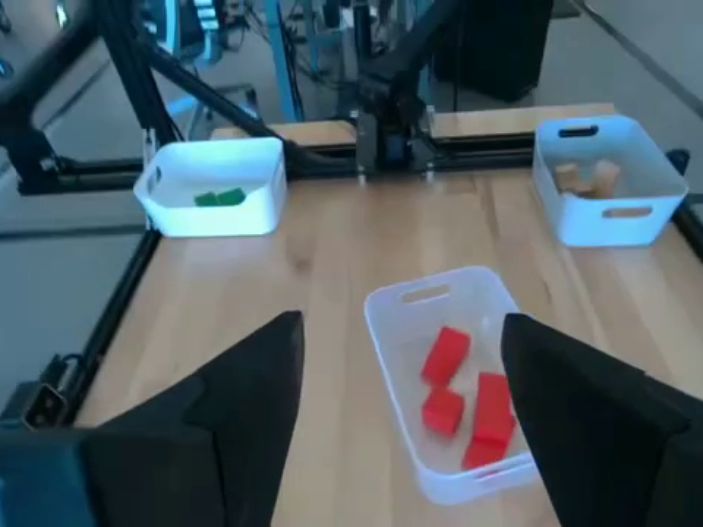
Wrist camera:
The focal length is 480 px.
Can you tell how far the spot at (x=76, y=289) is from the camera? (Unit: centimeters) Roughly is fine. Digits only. 177
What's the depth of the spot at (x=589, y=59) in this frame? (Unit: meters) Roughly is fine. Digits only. 3.06
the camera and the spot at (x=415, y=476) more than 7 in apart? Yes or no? yes
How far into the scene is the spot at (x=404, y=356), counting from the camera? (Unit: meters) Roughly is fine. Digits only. 0.52
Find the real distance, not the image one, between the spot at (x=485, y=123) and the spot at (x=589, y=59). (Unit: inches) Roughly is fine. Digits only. 110
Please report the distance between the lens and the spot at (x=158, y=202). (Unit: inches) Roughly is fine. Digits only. 28
